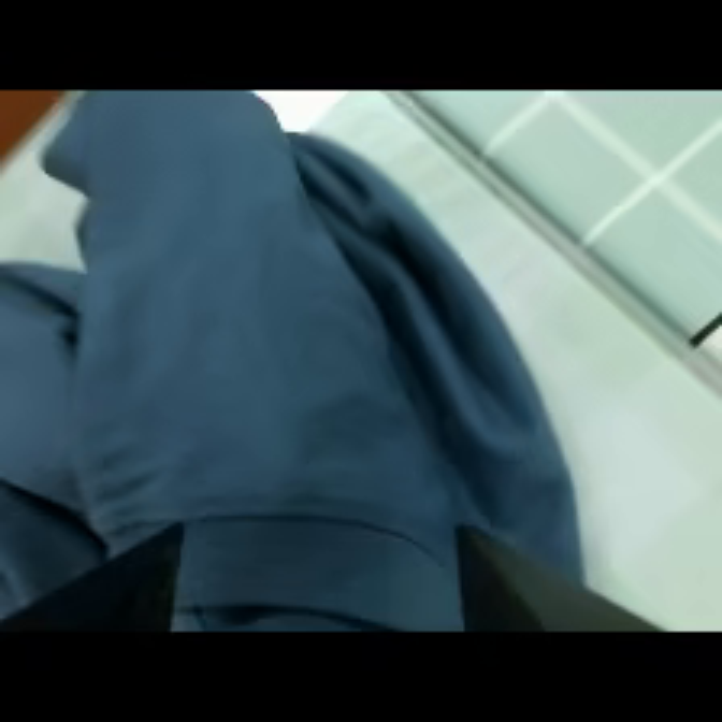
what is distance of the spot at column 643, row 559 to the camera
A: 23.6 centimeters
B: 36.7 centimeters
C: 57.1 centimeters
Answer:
A
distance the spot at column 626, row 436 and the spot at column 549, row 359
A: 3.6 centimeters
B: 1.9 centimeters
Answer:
A
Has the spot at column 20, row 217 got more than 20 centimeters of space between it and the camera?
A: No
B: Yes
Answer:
B
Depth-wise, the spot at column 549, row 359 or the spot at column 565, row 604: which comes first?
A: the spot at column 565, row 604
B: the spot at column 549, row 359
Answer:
A
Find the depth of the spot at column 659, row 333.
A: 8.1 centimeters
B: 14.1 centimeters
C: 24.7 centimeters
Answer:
C
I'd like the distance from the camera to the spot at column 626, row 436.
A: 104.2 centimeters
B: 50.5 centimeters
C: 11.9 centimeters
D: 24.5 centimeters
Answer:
D
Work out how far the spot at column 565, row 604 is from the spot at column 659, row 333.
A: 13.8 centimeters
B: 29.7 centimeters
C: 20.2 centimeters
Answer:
A
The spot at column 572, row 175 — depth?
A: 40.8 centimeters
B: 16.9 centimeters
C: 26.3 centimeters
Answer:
C
